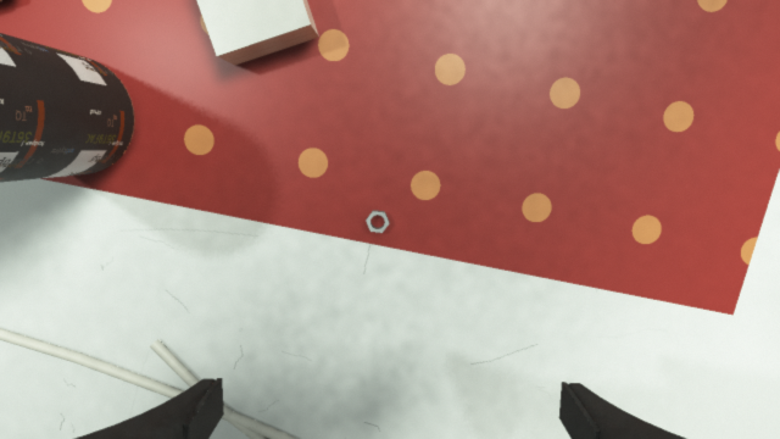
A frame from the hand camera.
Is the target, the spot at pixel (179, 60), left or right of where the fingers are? left
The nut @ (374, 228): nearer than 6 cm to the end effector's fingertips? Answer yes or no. no
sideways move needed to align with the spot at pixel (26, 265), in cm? left by 17.9 cm
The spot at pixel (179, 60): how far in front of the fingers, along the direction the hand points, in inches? 4.8 in
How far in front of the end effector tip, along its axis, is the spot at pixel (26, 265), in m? 0.120 m
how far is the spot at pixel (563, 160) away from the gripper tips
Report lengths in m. 0.155 m
